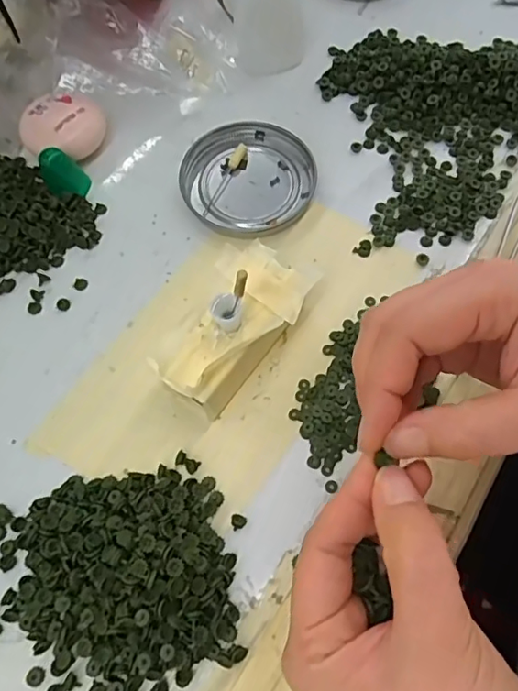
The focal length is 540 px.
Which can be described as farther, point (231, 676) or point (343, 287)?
point (343, 287)

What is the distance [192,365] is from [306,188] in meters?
0.14

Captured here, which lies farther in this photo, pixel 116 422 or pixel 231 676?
pixel 116 422

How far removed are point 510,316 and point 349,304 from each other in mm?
120

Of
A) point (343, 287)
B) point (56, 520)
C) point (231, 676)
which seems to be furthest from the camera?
point (343, 287)

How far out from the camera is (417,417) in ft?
0.61

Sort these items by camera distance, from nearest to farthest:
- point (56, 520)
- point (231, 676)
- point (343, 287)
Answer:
point (231, 676) < point (56, 520) < point (343, 287)

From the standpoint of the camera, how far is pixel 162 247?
31.7cm

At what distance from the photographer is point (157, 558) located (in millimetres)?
241

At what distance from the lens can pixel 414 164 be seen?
32.4 cm

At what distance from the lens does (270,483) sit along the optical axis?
26.5cm

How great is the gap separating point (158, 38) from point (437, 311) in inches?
11.62

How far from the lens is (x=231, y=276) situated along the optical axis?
270 millimetres

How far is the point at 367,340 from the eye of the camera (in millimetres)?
204

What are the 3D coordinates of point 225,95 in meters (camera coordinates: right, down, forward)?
(-0.022, -0.165, 0.355)

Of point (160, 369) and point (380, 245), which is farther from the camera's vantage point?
point (380, 245)

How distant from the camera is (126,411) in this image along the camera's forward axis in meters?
0.28

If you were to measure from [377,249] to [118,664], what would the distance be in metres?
0.24

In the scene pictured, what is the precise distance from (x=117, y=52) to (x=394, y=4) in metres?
0.20

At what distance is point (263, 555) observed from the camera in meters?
0.25

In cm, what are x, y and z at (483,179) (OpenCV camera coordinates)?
(13.7, -10.1, 31.6)

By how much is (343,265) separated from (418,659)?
0.20m

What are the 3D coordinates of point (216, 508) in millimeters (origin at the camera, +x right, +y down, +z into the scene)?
(-19, 76, 261)
